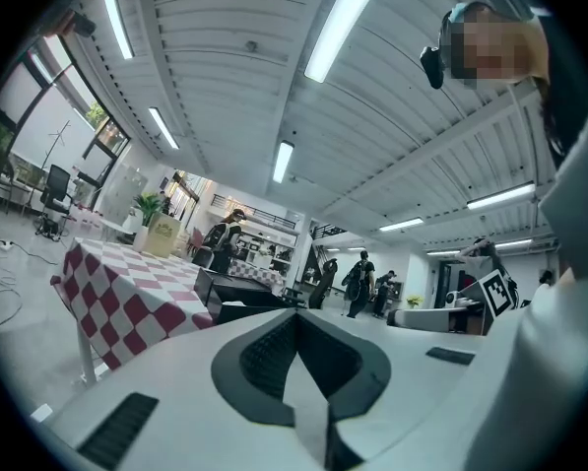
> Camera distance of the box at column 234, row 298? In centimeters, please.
roughly 45.7 centimeters
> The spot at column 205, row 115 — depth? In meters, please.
roughly 2.011 meters
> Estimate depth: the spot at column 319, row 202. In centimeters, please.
roughly 411.4 centimeters
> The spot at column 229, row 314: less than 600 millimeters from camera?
yes
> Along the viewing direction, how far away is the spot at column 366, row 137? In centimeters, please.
roughly 177.6 centimeters
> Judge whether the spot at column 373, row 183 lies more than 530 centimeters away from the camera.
no
